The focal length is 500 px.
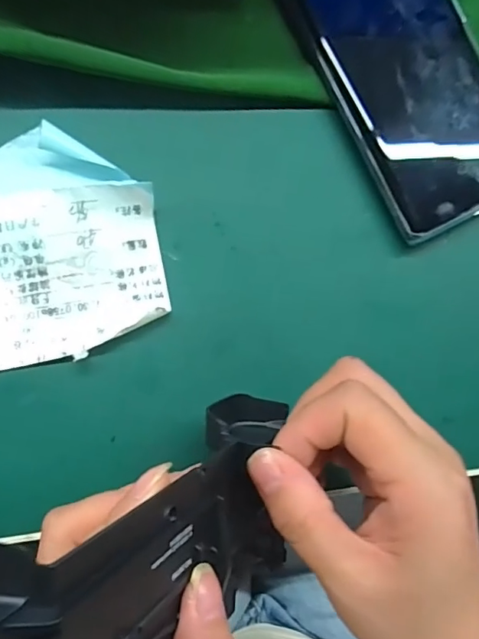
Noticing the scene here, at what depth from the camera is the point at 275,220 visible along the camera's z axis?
0.23m

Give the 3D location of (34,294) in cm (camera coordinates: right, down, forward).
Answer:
(-8.5, -0.9, 20.7)

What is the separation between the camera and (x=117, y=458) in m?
0.20

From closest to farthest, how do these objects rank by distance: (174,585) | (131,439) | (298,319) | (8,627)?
(8,627)
(174,585)
(131,439)
(298,319)

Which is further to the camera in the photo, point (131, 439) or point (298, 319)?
point (298, 319)

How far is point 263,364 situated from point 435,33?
0.17 metres

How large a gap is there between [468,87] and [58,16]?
0.18 meters

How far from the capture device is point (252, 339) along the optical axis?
0.23 m

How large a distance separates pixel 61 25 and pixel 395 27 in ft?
0.48

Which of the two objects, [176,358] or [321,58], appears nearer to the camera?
[176,358]

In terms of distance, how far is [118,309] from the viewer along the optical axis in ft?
0.70

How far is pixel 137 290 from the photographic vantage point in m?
0.21

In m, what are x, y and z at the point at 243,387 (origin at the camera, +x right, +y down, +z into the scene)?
(0.001, 0.031, 0.220)

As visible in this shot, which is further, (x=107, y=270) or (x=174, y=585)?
(x=107, y=270)

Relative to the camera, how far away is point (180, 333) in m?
0.22

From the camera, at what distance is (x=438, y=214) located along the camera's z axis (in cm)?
23.9

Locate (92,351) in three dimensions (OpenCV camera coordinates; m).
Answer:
(-0.060, 0.014, 0.202)

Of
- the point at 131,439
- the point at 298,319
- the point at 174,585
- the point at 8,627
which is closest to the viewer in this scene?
the point at 8,627

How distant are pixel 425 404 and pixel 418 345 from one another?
0.091 ft

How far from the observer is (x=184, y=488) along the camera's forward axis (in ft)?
0.44

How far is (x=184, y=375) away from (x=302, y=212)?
0.09 m

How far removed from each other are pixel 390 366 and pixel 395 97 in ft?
0.39

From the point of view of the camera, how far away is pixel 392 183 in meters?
0.24
